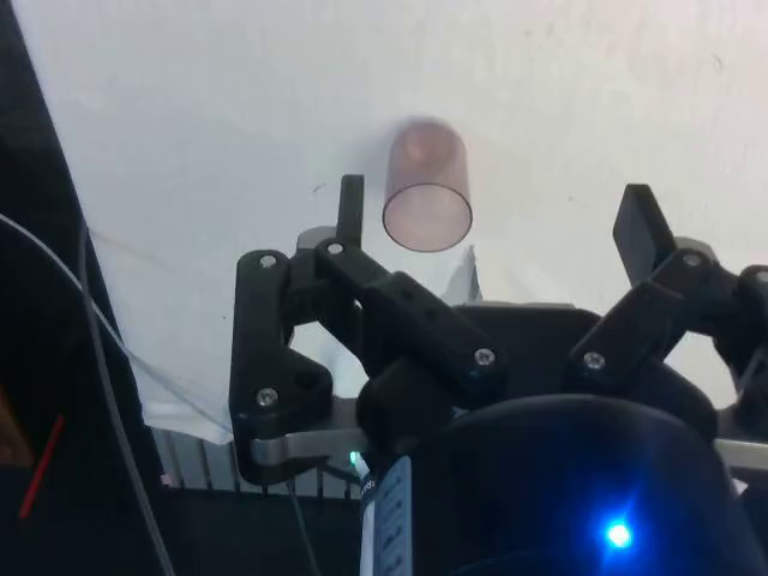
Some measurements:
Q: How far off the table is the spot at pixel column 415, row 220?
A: 8.6 centimeters
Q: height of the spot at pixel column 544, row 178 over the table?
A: 0.0 centimeters
